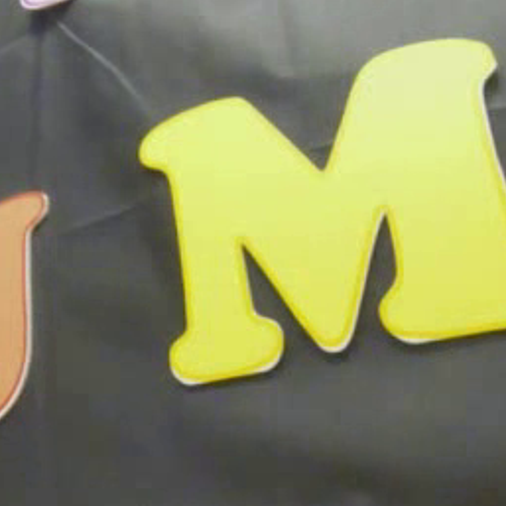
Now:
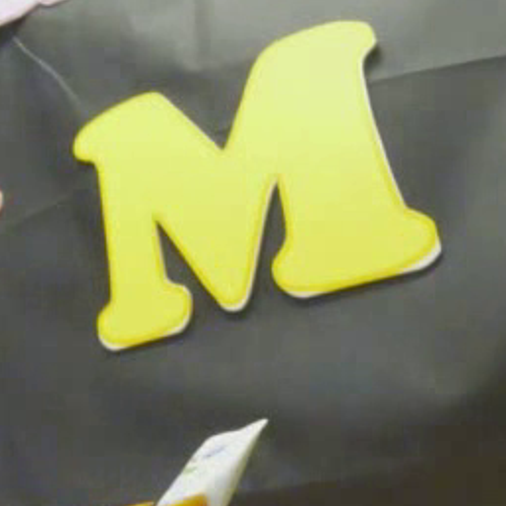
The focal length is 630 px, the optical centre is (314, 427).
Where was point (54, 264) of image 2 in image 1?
[114, 282]
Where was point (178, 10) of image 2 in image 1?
[258, 7]
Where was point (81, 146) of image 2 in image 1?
[149, 153]
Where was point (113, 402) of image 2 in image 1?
[185, 440]
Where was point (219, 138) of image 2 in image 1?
[317, 158]
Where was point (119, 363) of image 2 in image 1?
[194, 398]
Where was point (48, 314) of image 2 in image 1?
[106, 337]
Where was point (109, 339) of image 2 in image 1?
[183, 372]
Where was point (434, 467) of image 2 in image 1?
out of view
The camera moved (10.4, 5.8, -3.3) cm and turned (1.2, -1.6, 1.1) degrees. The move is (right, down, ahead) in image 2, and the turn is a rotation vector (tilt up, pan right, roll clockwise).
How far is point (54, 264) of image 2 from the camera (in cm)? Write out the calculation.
Same point in image 1: (114, 282)
Lens distortion: too large to triangulate
Depth by eye ~ 63.9 cm
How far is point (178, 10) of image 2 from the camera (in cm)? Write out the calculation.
Same point in image 1: (258, 7)
Lens distortion: too large to triangulate
Depth by eye ~ 57.2 cm
